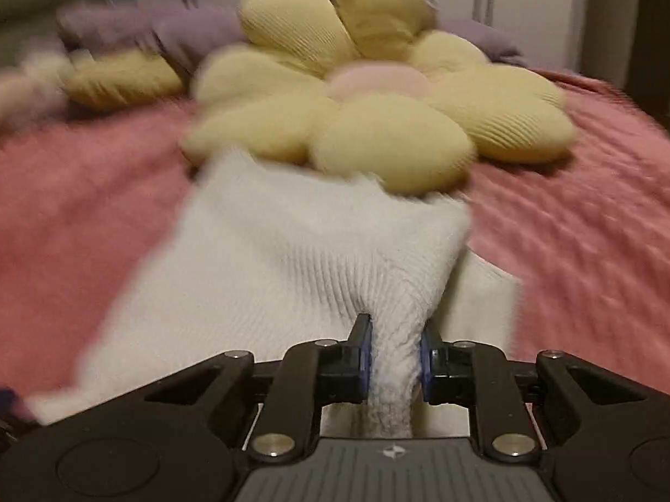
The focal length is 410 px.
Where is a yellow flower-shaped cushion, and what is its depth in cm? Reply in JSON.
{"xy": [392, 137], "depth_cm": 35.9}
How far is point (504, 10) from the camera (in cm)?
173.7
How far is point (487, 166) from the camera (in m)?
0.41
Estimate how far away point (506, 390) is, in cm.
7.4
